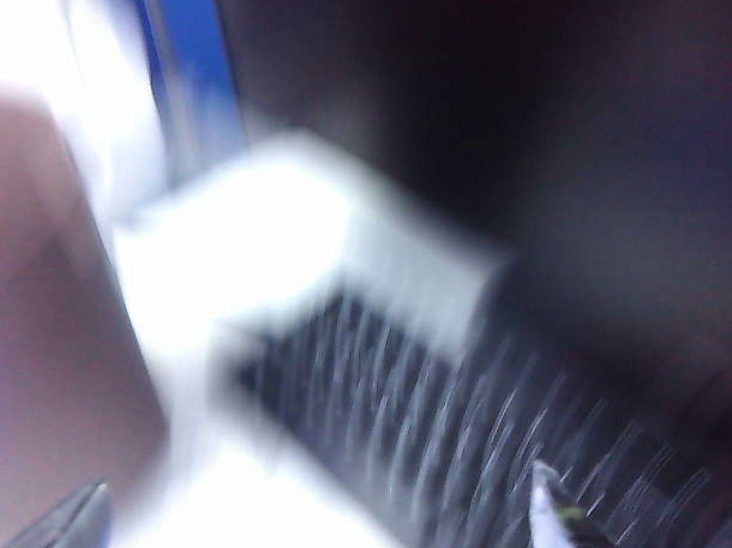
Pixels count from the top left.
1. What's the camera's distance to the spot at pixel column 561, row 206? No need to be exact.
about 9in
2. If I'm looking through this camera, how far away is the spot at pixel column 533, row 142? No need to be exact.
about 9in
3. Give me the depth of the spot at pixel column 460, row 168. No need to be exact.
about 10in
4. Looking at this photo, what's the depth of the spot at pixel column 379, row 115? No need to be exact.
about 11in
